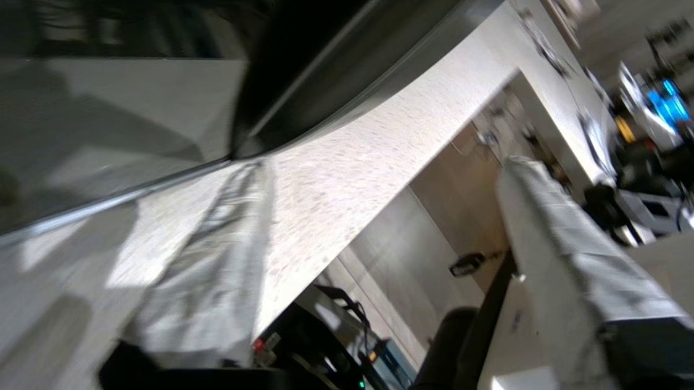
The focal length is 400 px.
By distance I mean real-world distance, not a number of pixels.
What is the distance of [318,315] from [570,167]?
0.693 meters

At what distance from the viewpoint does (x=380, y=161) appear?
39.6 centimetres

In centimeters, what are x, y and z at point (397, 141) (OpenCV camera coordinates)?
(5.3, -5.7, 42.7)

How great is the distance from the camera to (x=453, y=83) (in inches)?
22.56

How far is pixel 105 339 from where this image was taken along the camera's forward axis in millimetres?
197

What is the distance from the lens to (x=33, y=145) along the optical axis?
208 mm

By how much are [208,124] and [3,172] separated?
11.6 centimetres

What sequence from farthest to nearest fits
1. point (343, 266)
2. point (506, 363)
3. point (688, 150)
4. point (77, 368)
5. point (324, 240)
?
point (343, 266), point (688, 150), point (506, 363), point (324, 240), point (77, 368)

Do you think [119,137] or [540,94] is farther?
[540,94]

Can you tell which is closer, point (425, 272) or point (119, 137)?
point (119, 137)

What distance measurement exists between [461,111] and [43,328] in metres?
0.503

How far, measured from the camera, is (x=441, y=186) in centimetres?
209.9

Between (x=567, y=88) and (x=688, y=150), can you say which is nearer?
(x=688, y=150)

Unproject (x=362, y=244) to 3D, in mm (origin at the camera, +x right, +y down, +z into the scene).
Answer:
(58, 191, 1571)

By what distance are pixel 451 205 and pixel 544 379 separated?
5.719 ft

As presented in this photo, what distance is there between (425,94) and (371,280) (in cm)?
113.1

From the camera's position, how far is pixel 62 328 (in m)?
0.187

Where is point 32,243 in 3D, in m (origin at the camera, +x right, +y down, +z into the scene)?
(-0.150, 0.023, 0.192)

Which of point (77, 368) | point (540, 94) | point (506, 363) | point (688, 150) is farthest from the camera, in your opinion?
point (540, 94)

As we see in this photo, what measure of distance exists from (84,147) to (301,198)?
0.473 feet

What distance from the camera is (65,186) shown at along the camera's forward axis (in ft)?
0.689

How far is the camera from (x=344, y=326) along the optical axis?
1063mm

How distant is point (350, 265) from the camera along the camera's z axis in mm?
1501
